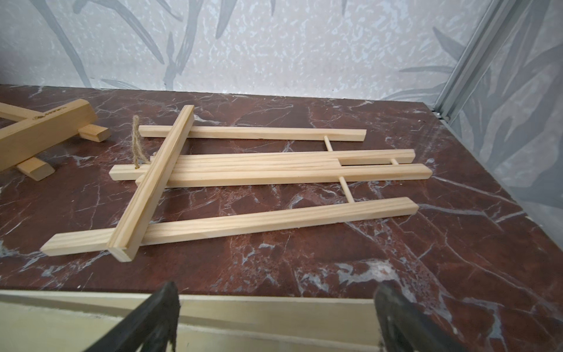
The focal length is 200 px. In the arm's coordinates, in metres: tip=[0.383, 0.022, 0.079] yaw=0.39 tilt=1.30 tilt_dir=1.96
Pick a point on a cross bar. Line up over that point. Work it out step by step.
Cross bar: at (152, 182)
Where the gripper would land: (276, 328)
Offset right in the image ≈ -0.119 m
Offset up in the image ≈ 0.101 m
Image right, in the arm's axes = (cos(yaw), sin(yaw)) = (cos(0.39), sin(0.39)) = (0.925, 0.380)
Image up, in the arm's axes = (-sin(yaw), cos(yaw)) = (-0.380, 0.925)
Move = offset right · image right + offset up · image up = -0.119 · (0.925, 0.380) + 0.101 · (-0.380, 0.925) = (-0.148, 0.048) m
Target = tip + move = (0.383, 0.022) + (-0.148, 0.048) = (0.235, 0.070) m
Distance to move = √((-0.148)² + 0.048²) = 0.156 m
Lined up already (within 0.02 m)? 0.156 ≥ 0.02, so no
